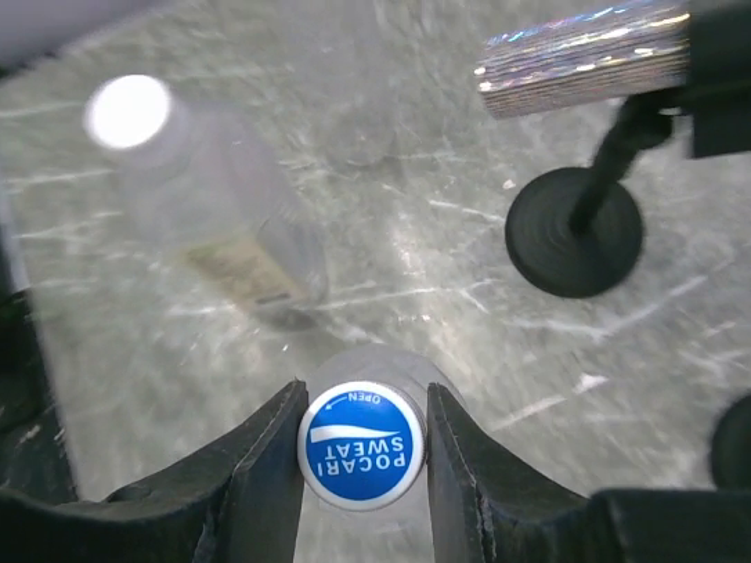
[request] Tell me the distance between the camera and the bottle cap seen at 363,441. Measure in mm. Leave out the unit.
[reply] 123
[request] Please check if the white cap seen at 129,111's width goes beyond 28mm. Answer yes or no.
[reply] Yes
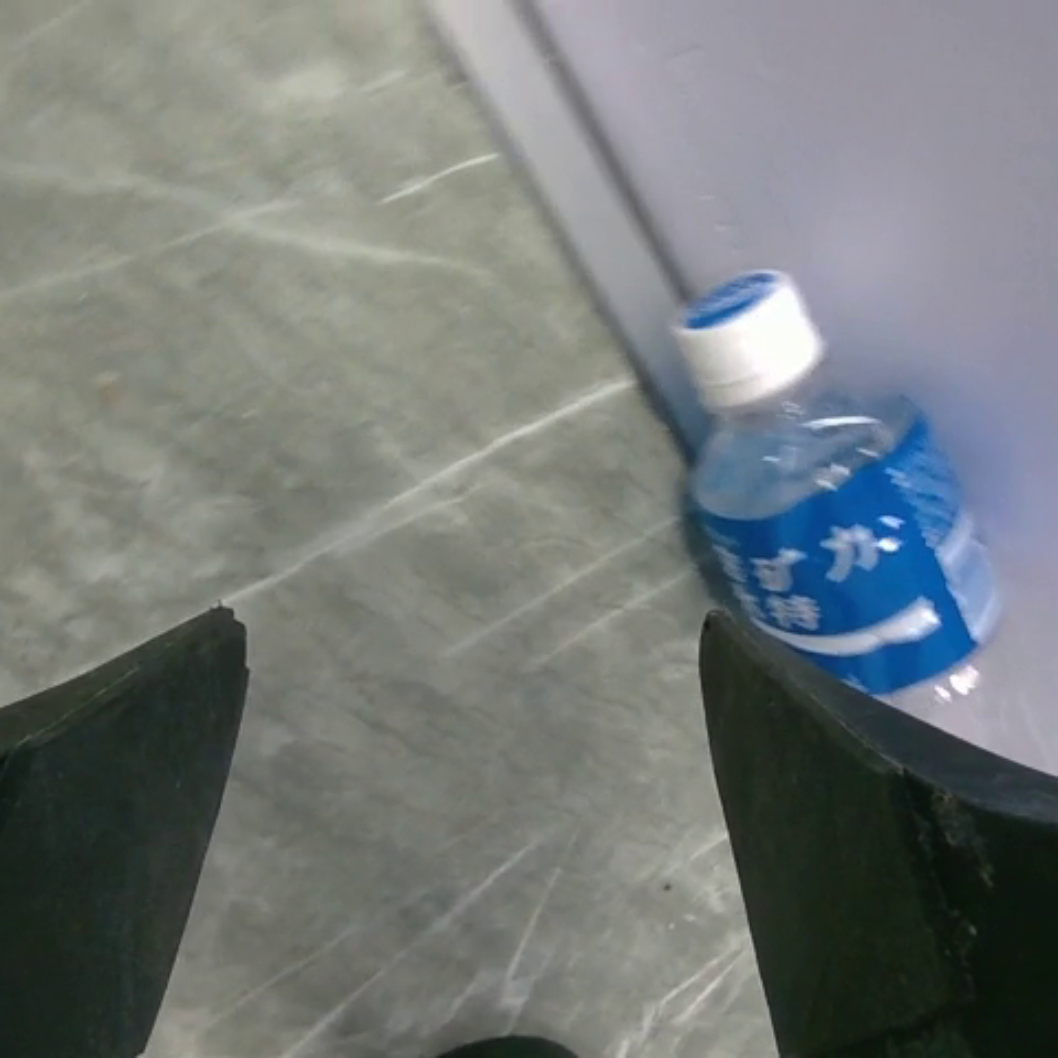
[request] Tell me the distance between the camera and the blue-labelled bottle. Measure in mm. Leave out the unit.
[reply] 211
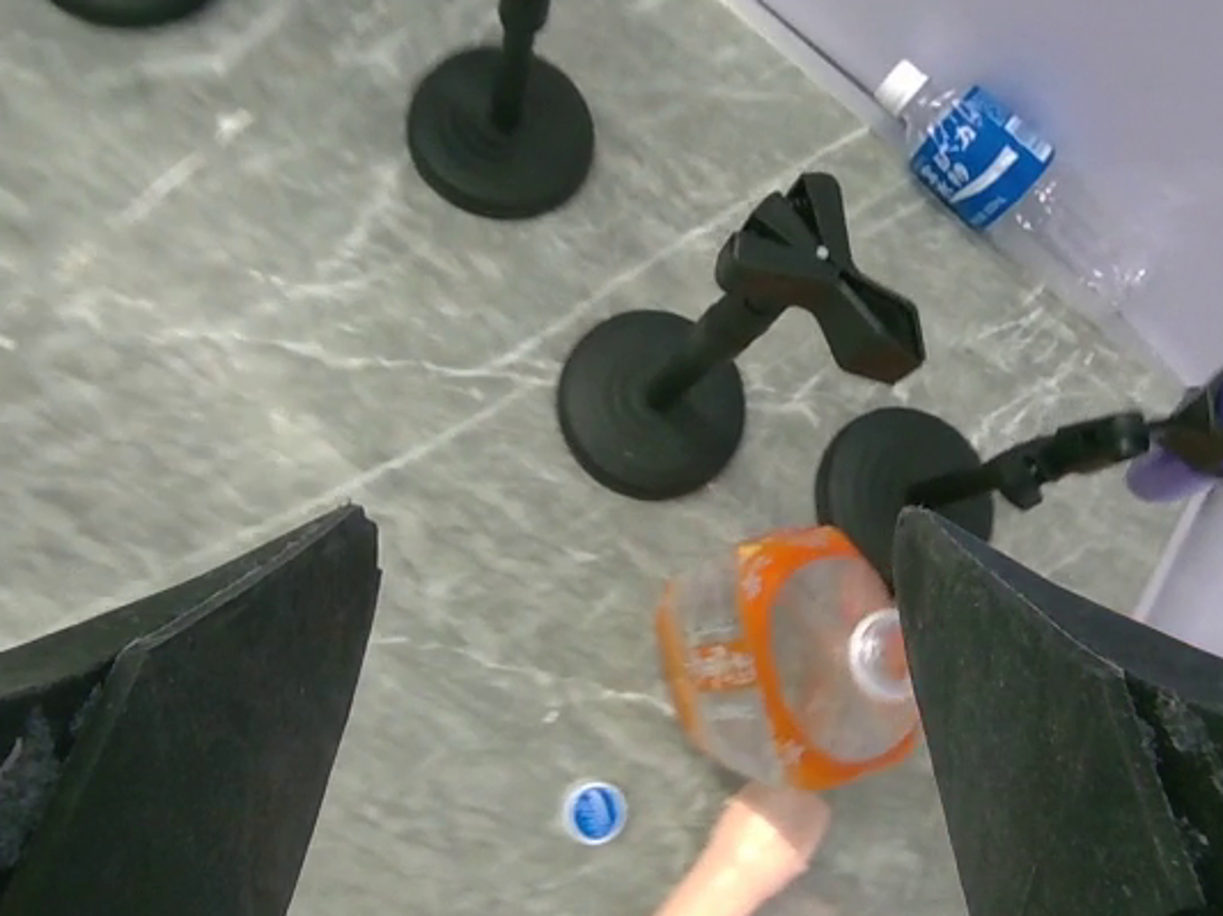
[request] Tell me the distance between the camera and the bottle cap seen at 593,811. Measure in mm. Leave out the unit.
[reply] 444
